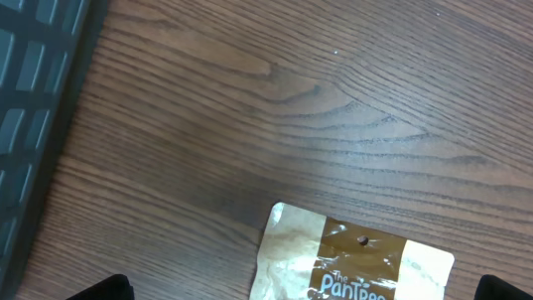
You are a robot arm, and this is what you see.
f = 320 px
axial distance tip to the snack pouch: 0.122 m
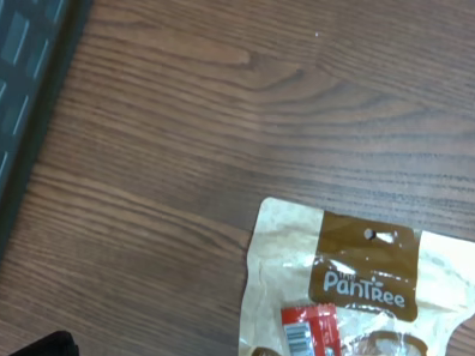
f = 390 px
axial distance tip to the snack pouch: 0.145 m
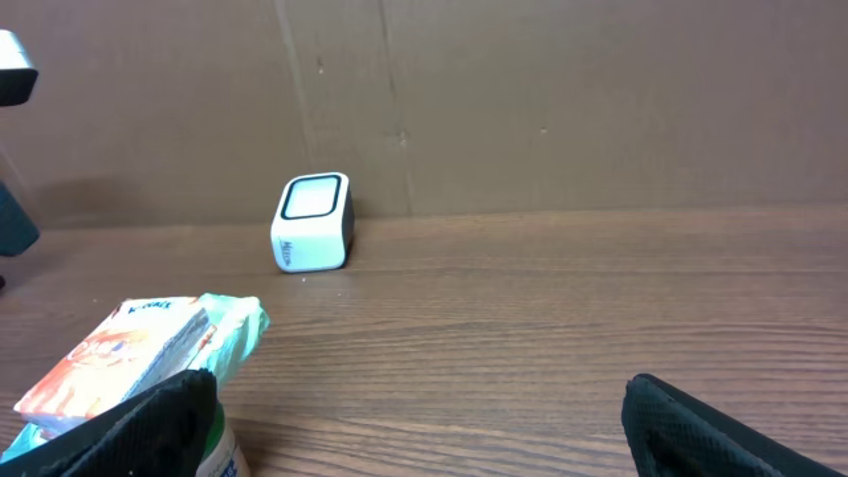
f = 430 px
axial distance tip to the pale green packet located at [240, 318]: 0.144 m
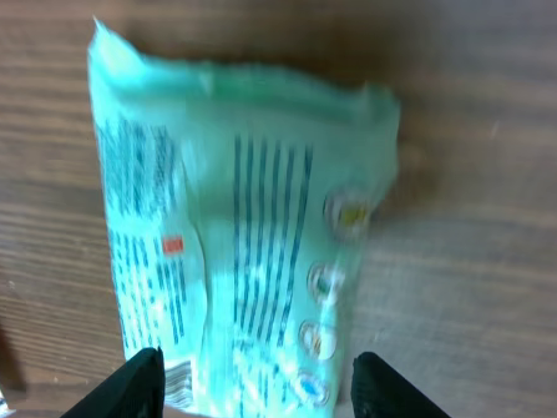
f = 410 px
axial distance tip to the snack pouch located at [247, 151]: 0.015 m
